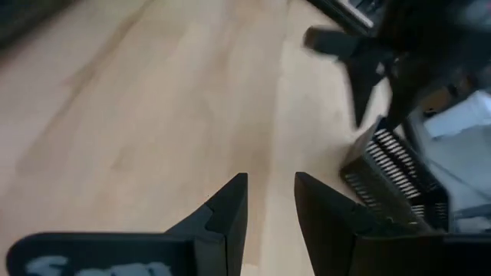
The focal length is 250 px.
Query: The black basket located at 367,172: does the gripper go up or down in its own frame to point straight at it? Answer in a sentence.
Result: The gripper should go down.
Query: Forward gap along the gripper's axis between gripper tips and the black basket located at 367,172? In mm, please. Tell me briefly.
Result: Approx. 154 mm.
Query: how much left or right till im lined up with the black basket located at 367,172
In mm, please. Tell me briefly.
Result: From here, 126 mm right.
